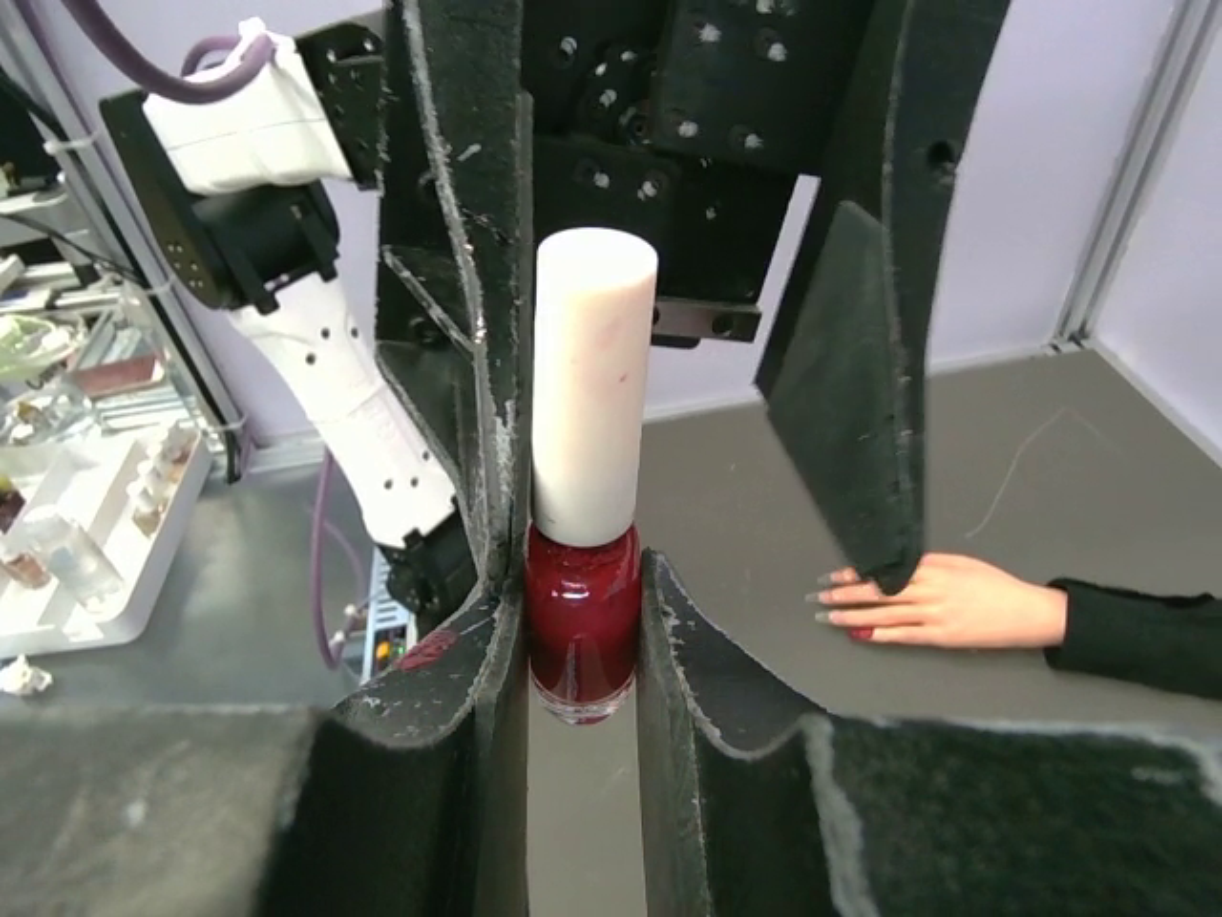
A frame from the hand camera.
Operator: Camera-to-polish bottle at <596, 276> range? In m, please.
Robot: 0.088
Operator: Camera-to-black sleeve range? In m, please.
Robot: 0.553
Operator: In three-dimensional space, how far apart are the black sleeve at <1159, 640> and the polish bottle at <596, 276>? In m, please.
Robot: 0.641
Operator: width of the polish bottle at <596, 276>? In m, please.
Robot: 0.015
